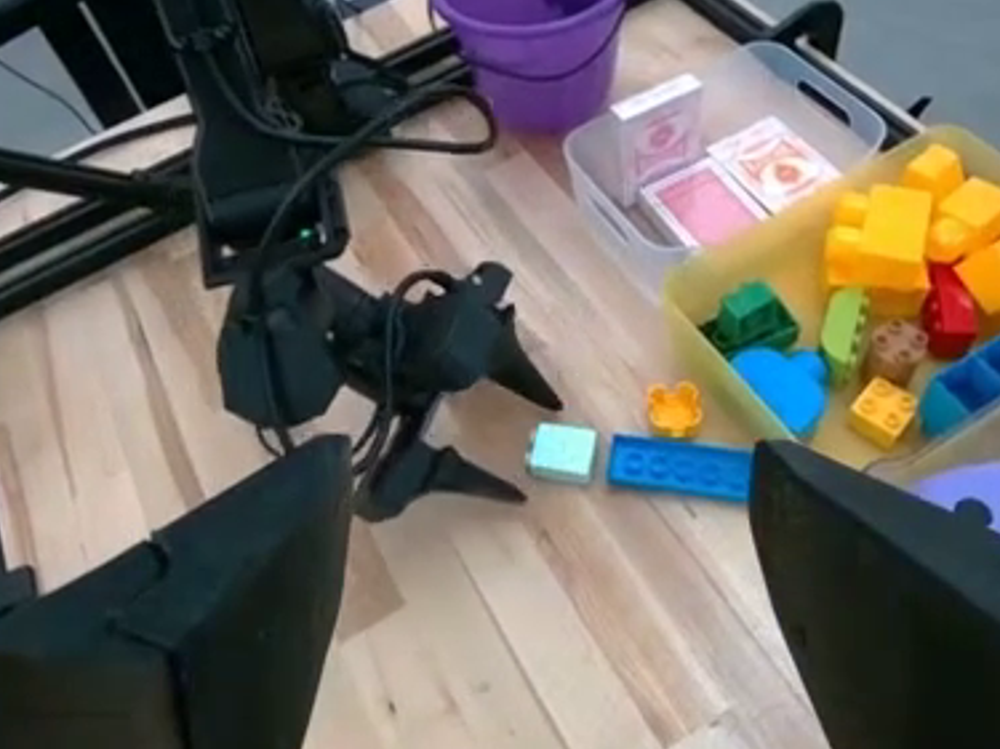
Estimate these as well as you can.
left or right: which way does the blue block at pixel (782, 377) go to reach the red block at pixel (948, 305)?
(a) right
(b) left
a
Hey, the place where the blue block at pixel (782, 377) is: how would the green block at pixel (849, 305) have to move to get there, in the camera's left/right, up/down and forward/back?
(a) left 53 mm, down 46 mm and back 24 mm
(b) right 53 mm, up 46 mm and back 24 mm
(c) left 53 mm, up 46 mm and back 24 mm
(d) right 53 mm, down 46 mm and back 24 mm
a
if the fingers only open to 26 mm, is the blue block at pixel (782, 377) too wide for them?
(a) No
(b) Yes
b
